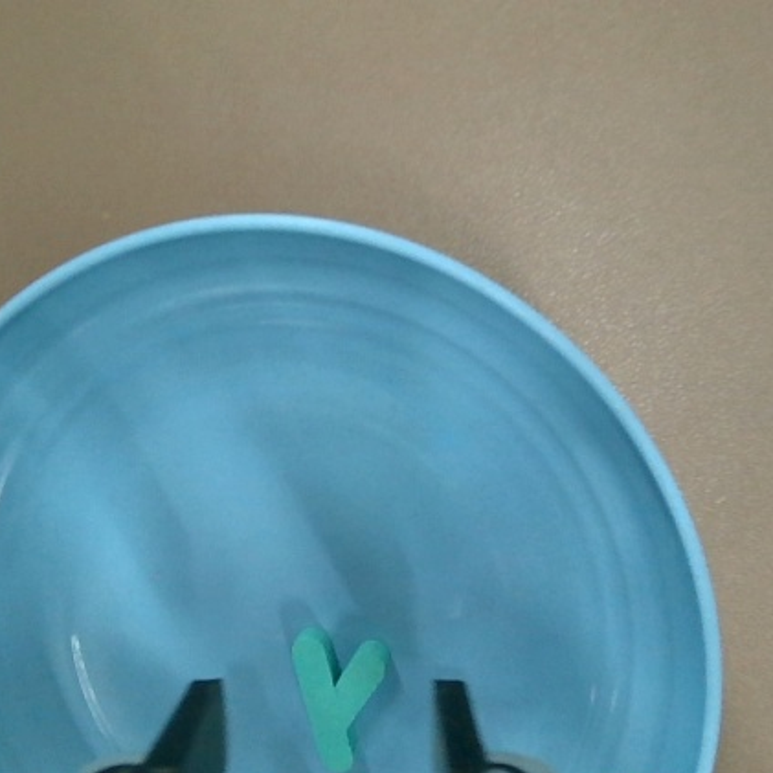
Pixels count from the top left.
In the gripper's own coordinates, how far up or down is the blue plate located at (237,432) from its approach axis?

Up 2.6in.

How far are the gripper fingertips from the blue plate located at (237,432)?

2.8in.

